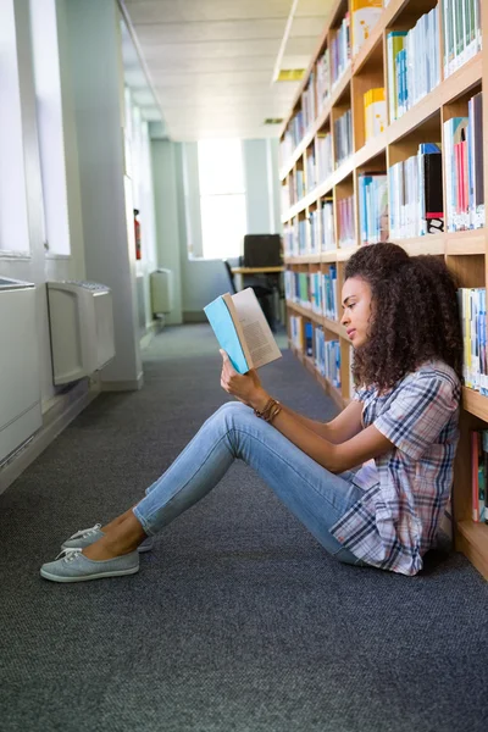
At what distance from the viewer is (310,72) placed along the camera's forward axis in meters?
4.94

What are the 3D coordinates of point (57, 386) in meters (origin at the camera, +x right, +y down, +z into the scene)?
(-0.92, 0.10, 4.14)

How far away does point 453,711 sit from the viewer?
133 centimetres

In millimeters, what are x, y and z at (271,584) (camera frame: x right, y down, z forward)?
(64, 510, 1951)

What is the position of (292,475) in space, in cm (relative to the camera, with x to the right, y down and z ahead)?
(11, 24, 183)

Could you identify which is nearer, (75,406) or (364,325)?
(364,325)

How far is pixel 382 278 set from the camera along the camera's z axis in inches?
74.3

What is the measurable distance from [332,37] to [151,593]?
3000 millimetres

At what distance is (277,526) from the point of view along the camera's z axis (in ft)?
7.89

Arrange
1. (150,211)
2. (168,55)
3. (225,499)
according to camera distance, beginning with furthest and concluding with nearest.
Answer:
1. (150,211)
2. (168,55)
3. (225,499)

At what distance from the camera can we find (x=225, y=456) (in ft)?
6.17

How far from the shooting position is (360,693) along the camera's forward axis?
1409 mm

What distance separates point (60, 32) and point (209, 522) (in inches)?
133

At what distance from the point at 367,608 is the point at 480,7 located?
1283 millimetres

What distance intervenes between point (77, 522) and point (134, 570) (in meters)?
0.56

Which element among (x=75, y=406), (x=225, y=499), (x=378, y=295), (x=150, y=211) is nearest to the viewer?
(x=378, y=295)

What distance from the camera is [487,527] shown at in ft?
6.76

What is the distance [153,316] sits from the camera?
10422mm

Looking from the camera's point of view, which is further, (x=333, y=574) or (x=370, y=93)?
(x=370, y=93)

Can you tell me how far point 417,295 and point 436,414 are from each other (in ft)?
0.89

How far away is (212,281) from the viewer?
11.9 metres

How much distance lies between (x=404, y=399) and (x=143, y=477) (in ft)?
4.94

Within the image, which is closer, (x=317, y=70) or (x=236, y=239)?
(x=317, y=70)
